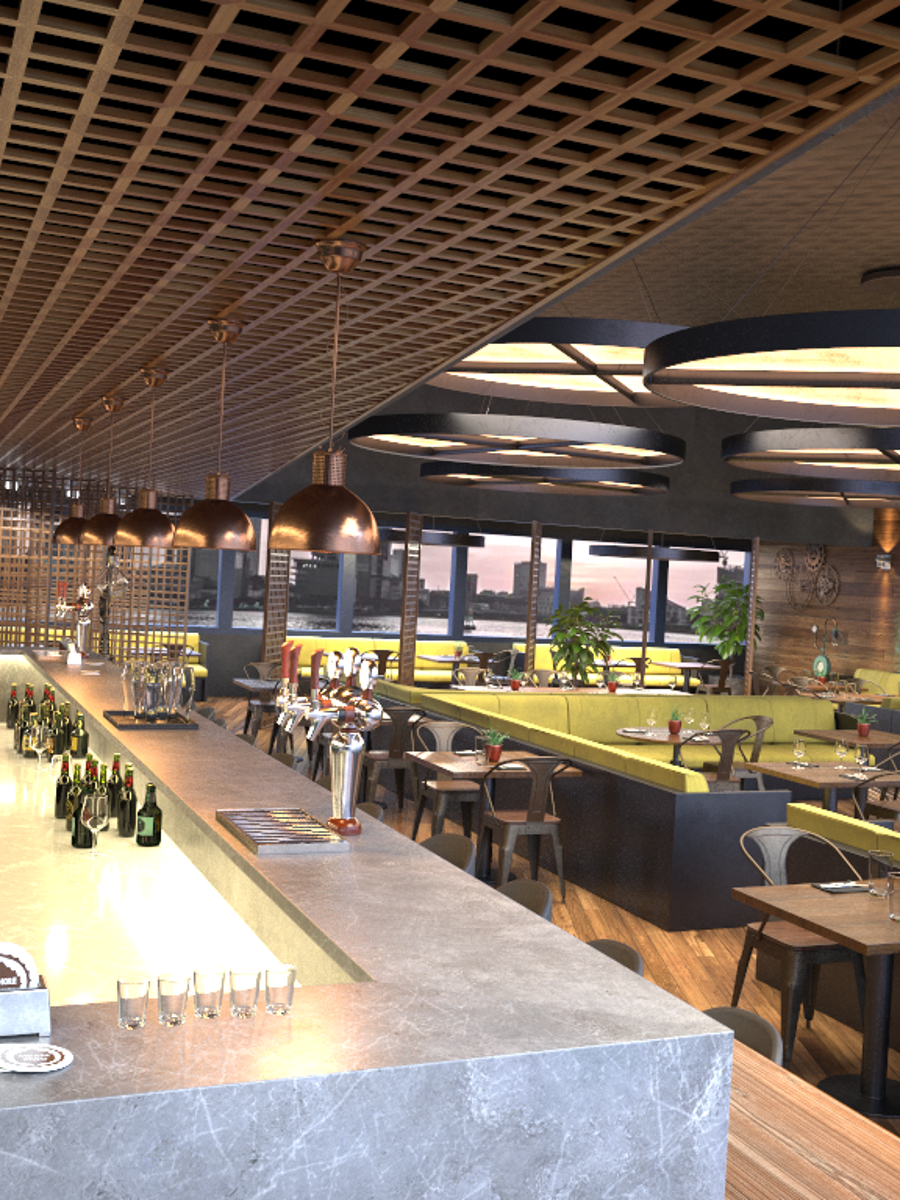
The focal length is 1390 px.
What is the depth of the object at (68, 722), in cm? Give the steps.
Edge pixels: (67, 701), (68, 750)
True span ≈ 25.7 cm
Span in the image = √((68 - 67)² + (750 - 701)²) = 49 px
Distance from the camera = focal length × true span / span in the image = 1390 × 25.7 / 49 = 729.0 cm
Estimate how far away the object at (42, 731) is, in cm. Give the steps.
Edge pixels: (43, 705), (40, 757)
True span ≈ 26.7 cm
Span in the image = √((43 - 40)² + (757 - 705)²) = 52 px
Distance from the camera = focal length × true span / span in the image = 1390 × 26.7 / 52 = 713.7 cm
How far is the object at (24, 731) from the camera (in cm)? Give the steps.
Edge pixels: (28, 706), (20, 753)
True span ≈ 24.5 cm
Span in the image = √((28 - 20)² + (753 - 706)²) = 48 px
Distance from the camera = focal length × true span / span in the image = 1390 × 24.5 / 48 = 709.5 cm
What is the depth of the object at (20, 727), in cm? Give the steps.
Edge pixels: (24, 702), (18, 753)
True span ≈ 27.0 cm
Span in the image = √((24 - 18)² + (753 - 702)²) = 51 px
Distance from the camera = focal length × true span / span in the image = 1390 × 27.0 / 51 = 735.9 cm
